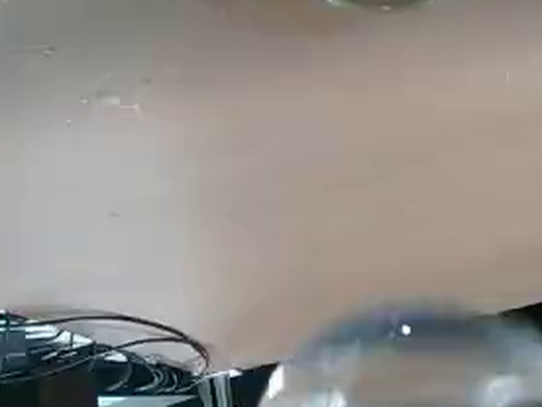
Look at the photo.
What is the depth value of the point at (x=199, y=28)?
around 42.5 centimeters
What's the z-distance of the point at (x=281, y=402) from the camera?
around 25.8 centimeters
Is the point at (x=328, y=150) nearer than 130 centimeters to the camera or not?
yes
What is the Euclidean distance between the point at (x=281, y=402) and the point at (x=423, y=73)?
around 30.6 centimeters
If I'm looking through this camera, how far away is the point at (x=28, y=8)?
around 39.1 centimeters
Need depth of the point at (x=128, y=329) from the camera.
around 100.9 centimeters
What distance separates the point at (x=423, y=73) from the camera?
around 50.3 centimeters
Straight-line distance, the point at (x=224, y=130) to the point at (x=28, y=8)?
around 17.9 centimeters
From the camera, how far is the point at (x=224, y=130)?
around 53.9 centimeters
